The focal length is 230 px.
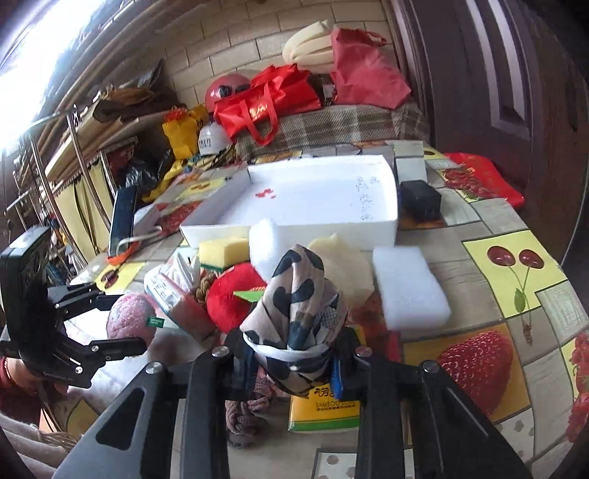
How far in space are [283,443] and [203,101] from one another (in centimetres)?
139.1

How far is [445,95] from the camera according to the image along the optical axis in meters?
0.505

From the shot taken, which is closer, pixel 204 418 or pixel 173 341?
pixel 204 418

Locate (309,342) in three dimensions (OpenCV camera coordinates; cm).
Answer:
(0.6, 3.3, 7.7)

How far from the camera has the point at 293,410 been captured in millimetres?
99

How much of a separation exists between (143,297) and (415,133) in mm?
837

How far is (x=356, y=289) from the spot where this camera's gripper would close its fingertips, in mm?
59

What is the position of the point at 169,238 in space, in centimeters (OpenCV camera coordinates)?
(-23.6, -2.1, 39.1)

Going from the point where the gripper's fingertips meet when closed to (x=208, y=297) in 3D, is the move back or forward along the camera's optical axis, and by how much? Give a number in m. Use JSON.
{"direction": "forward", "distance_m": 0.042}

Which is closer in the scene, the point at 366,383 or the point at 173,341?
the point at 366,383

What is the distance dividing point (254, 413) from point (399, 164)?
411mm

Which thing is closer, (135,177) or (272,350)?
(272,350)

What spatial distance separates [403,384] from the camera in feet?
0.208

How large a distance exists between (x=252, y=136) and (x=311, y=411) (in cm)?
89.7

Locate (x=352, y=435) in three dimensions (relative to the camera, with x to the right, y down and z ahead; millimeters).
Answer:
(38, 118, 105)

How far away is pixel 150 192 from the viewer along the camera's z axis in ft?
3.362

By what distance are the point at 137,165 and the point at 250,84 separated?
715 millimetres

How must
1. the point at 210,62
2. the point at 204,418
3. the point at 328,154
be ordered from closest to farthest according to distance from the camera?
the point at 204,418 < the point at 328,154 < the point at 210,62

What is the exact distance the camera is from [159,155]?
3.355 ft

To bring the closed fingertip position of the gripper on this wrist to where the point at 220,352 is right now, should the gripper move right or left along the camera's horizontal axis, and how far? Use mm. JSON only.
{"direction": "left", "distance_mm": 28}

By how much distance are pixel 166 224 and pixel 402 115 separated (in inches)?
30.10

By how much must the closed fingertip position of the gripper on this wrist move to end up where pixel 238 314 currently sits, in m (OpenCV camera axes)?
(-0.040, 0.011, 0.029)

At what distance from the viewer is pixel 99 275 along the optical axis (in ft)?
1.133

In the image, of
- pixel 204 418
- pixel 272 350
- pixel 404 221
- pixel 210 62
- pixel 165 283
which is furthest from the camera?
pixel 210 62

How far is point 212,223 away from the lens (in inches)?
15.07

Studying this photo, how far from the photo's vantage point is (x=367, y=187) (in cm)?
37.1

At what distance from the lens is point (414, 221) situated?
273 millimetres
